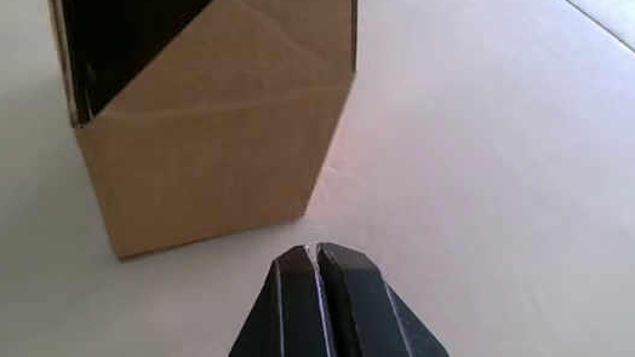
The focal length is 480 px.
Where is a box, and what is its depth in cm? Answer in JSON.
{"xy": [210, 136], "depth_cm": 11.3}
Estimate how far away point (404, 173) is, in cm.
16.5
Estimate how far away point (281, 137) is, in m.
0.121
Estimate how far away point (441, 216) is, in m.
0.157
